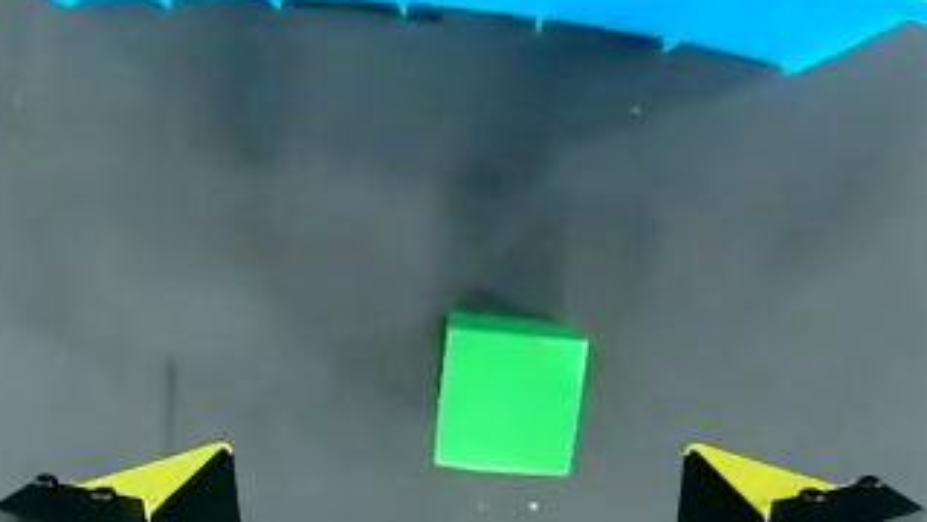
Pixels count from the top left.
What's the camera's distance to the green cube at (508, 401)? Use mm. 122mm
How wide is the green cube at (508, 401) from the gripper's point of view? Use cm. 2.9cm
